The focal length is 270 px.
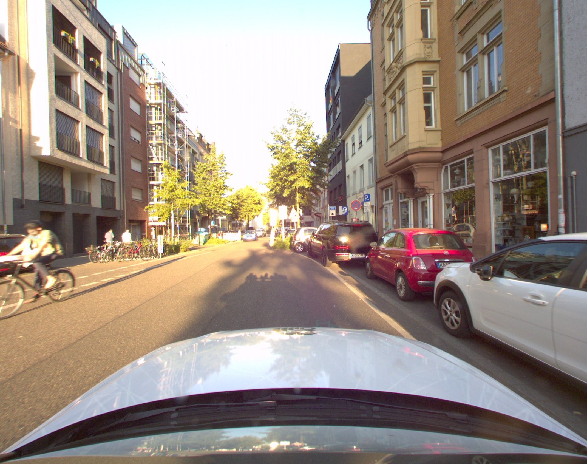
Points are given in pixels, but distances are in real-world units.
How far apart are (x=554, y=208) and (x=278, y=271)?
758 centimetres

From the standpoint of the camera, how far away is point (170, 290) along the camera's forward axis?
6.66m

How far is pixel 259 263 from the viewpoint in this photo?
36.6 ft

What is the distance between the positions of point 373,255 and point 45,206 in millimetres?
18185

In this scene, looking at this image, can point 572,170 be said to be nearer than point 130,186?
Yes

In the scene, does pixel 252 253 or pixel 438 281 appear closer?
pixel 438 281

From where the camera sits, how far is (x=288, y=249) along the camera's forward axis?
744 inches

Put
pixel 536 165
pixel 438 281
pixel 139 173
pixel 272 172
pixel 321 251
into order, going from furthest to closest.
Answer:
1. pixel 139 173
2. pixel 272 172
3. pixel 321 251
4. pixel 536 165
5. pixel 438 281

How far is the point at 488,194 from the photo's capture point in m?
8.73

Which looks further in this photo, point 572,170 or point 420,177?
point 420,177

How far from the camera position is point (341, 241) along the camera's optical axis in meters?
9.35

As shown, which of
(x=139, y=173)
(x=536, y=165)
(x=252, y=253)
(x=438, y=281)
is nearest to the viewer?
(x=438, y=281)

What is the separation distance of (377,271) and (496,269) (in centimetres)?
407

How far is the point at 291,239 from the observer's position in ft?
66.5

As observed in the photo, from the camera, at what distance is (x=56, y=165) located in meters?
15.8

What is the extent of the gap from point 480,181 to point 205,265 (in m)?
10.5

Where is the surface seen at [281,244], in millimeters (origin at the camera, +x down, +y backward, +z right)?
(923, -19785, -906)

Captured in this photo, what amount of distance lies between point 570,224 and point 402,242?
4023 millimetres

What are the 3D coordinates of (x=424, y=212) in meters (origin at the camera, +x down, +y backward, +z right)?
(-0.94, -12.89, 6.32)

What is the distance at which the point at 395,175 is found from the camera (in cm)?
1295

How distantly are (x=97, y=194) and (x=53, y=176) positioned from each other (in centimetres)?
361

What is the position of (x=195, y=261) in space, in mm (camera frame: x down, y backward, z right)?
(1387, -12537, -4643)

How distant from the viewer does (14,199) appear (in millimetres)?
13284
